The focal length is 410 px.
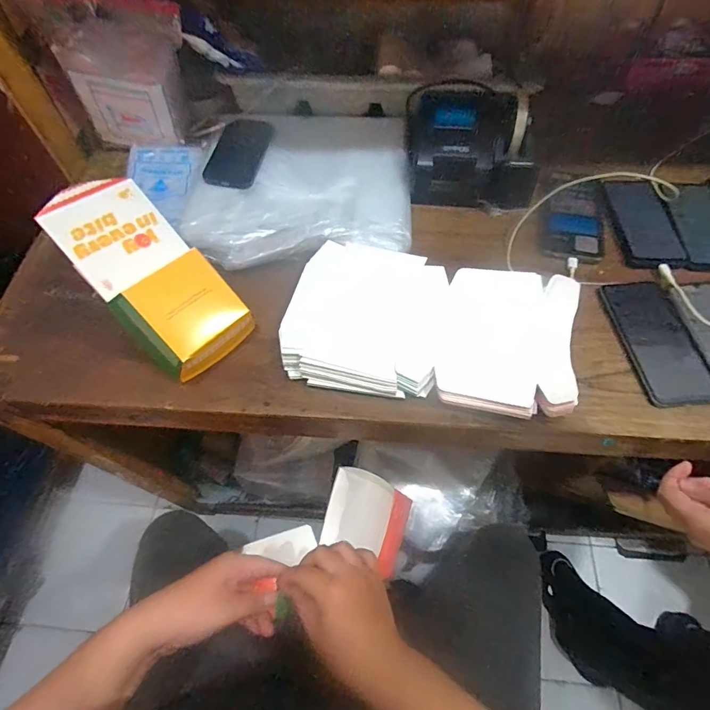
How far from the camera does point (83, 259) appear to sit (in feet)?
1.414

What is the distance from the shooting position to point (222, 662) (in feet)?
1.185

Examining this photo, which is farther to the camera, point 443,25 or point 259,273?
point 443,25

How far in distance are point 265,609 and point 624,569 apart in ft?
3.273

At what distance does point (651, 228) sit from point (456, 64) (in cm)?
37.3

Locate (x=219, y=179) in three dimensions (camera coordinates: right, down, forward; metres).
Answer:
(-0.199, -0.258, 0.601)

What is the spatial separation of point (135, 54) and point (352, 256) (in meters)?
0.387

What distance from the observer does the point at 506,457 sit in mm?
818

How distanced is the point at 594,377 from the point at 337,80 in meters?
0.561

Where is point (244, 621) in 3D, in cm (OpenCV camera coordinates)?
(-10.2, 24.7, 37.9)

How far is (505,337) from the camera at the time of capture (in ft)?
1.539

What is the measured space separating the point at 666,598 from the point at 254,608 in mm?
1060

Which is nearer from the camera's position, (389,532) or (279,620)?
(279,620)

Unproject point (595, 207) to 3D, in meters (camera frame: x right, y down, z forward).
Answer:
(0.327, -0.201, 0.557)

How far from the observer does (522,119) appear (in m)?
0.561

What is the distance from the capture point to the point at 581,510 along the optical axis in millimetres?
1048

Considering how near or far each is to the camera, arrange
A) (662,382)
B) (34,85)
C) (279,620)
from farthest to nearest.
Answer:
(34,85) > (662,382) > (279,620)

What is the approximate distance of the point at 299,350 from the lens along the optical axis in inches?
17.78

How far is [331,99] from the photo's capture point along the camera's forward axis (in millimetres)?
640

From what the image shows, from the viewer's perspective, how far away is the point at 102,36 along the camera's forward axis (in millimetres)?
504

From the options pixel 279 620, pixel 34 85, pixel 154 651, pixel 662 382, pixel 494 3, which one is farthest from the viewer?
pixel 494 3

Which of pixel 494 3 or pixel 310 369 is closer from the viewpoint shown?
pixel 310 369

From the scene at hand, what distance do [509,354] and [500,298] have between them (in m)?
0.075
